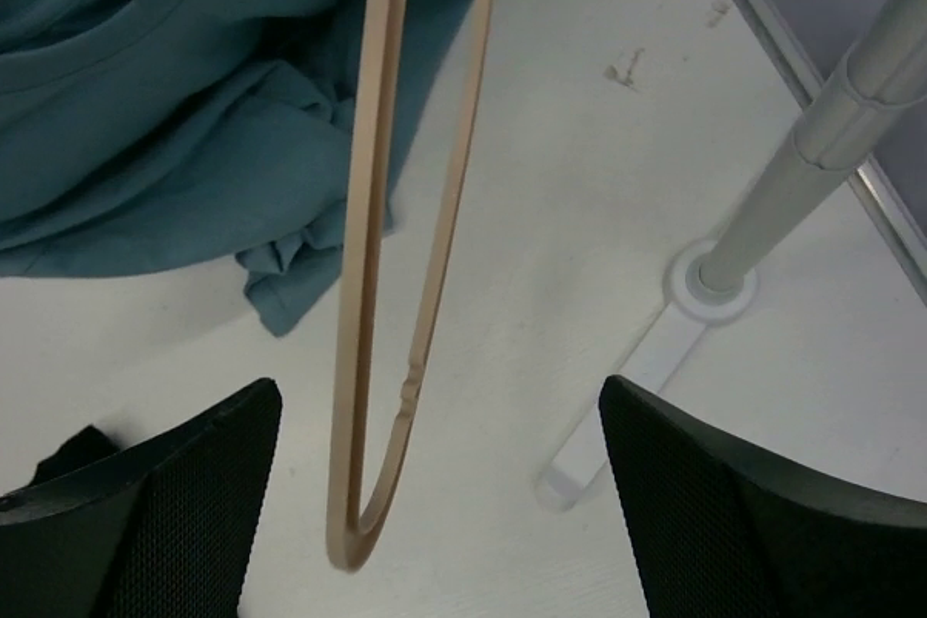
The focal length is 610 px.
Operator: How far away from the fingertips is the post at column 804, row 161?
[A] 5.4 inches
[B] 1.7 inches
[C] 9.5 inches
[D] 3.0 inches
Robot: [A]
